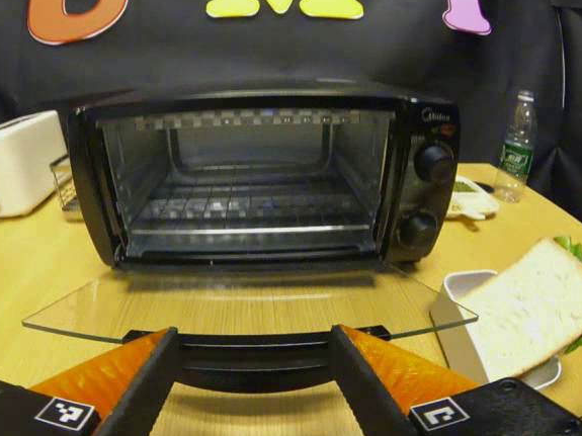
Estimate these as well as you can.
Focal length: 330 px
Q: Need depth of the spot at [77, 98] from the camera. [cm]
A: 51.9 cm
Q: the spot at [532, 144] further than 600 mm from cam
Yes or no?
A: no
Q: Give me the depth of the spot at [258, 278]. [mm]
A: 308 mm
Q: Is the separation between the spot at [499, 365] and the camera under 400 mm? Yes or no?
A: yes
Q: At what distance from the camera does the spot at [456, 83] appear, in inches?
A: 25.1 in
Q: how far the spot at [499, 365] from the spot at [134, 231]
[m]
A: 0.336 m
